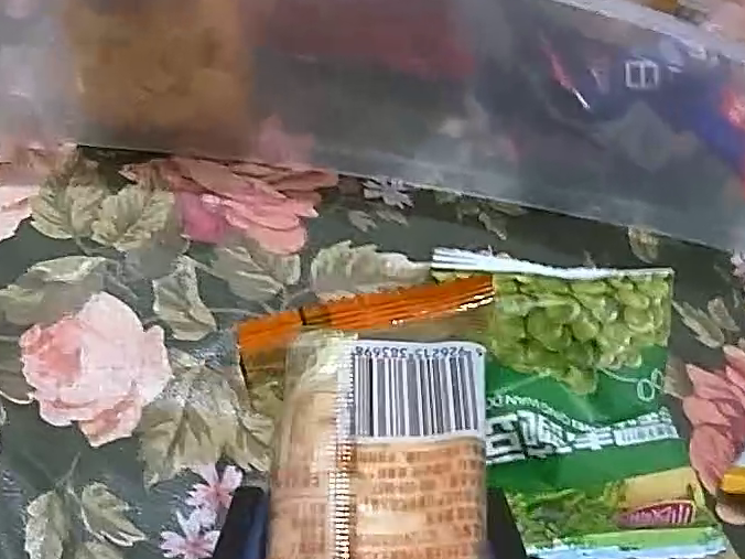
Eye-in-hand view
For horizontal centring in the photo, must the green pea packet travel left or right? Left.
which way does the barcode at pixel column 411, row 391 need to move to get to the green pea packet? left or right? Right.
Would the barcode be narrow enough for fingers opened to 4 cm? Yes.
